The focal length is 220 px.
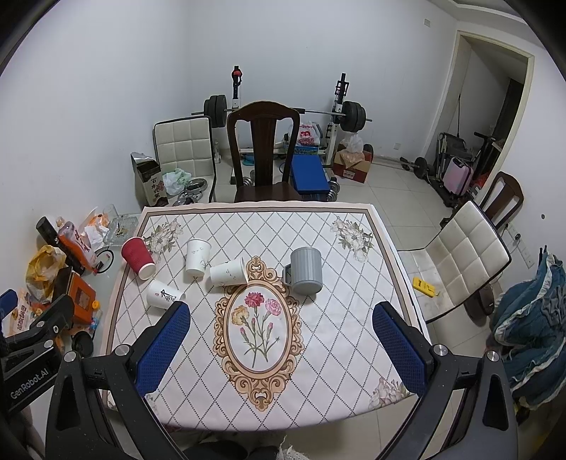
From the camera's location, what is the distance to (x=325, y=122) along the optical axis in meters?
2.158

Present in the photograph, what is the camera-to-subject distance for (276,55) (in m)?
1.524

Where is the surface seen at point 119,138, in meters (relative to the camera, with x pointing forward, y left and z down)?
(0.776, 0.812, -0.513)

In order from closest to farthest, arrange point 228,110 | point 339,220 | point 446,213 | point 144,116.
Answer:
1. point 339,220
2. point 144,116
3. point 228,110
4. point 446,213

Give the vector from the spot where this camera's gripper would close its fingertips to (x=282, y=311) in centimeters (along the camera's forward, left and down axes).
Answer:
(39.9, -0.3, 14.1)

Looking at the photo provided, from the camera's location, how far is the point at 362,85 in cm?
180.1

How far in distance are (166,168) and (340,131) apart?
5.546 ft

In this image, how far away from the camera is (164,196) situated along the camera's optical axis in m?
1.135

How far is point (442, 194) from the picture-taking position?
2207 mm

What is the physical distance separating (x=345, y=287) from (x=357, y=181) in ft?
6.316

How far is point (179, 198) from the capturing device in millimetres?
1219

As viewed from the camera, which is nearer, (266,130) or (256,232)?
(256,232)

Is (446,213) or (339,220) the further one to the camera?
(446,213)

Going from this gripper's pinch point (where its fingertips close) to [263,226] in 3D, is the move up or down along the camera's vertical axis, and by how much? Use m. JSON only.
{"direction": "up", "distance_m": 0.082}

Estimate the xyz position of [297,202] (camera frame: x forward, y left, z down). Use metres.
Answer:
(0.792, -0.060, -0.138)

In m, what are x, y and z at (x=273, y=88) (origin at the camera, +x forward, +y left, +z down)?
(1.813, 0.081, -1.531)

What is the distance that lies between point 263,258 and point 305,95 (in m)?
2.037

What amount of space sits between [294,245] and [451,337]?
147.3 cm

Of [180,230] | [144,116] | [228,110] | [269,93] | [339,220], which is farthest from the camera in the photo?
[269,93]

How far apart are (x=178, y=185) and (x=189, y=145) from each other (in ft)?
0.927

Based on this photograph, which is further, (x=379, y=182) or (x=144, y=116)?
(x=379, y=182)

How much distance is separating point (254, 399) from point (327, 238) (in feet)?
1.685

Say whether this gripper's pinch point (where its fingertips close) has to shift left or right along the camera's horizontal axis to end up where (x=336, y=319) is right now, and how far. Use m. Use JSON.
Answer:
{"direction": "right", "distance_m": 0.139}

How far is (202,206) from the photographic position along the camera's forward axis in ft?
2.463

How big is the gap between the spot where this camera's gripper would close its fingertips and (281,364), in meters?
0.396

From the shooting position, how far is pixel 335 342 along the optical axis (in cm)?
47.9

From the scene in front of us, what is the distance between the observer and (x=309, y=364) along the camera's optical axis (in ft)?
1.456
